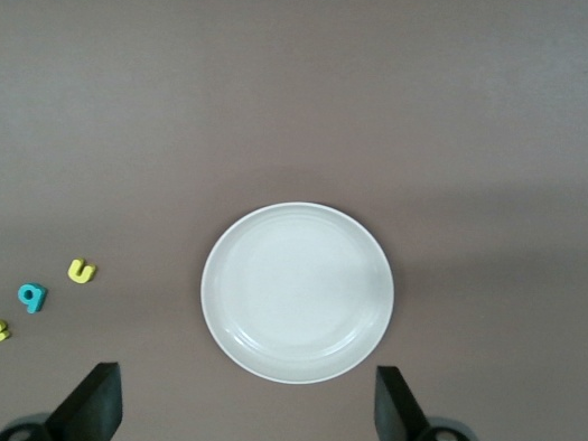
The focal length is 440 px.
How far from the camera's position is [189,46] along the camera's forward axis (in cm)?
42.4

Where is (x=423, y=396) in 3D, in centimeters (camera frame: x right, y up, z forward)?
(14.5, -19.8, 49.0)

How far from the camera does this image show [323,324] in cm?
47.0

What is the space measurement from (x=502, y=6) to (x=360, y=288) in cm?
30.6

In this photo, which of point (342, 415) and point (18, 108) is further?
point (342, 415)

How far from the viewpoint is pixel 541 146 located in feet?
1.427

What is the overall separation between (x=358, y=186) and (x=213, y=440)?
0.343m

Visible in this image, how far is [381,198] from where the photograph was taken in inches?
17.65

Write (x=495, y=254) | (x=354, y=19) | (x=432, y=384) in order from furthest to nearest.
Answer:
(x=432, y=384) → (x=495, y=254) → (x=354, y=19)

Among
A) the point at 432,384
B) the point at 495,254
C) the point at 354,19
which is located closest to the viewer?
the point at 354,19

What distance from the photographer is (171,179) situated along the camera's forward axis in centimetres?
45.0

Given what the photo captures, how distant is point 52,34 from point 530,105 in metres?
0.481

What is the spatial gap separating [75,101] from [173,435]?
395 mm

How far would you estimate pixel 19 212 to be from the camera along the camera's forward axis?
46.0 cm

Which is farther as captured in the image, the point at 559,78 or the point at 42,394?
the point at 42,394

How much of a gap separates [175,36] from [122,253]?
0.233m

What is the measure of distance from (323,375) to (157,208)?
9.93 inches

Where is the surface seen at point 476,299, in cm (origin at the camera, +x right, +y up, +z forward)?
(19.4, -8.4, 46.6)

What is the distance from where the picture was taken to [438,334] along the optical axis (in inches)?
18.68

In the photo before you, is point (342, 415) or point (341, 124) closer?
point (341, 124)

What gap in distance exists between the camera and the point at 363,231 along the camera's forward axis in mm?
434

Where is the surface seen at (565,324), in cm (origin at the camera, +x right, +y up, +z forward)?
(28.9, -11.0, 46.8)

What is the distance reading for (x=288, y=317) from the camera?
47.0cm
